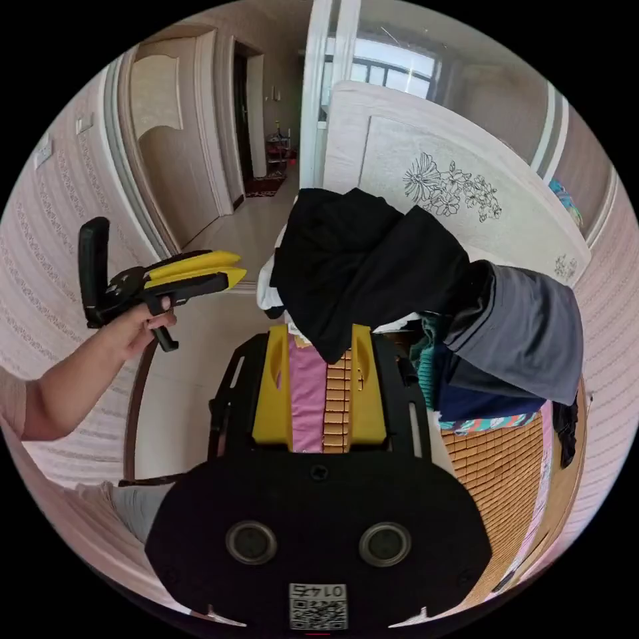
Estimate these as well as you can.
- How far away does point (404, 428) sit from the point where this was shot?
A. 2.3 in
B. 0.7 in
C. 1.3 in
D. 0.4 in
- A. 2.3 in
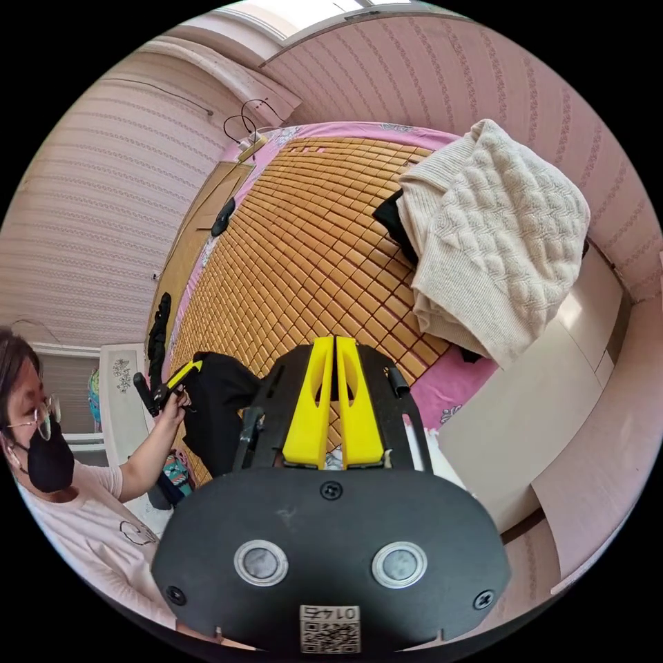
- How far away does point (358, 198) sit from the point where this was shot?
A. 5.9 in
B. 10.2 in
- B. 10.2 in
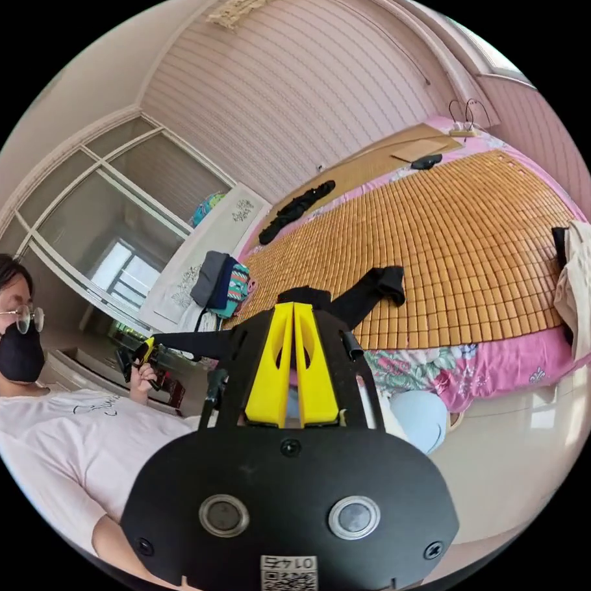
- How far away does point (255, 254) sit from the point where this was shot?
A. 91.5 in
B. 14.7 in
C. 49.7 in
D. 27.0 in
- C. 49.7 in
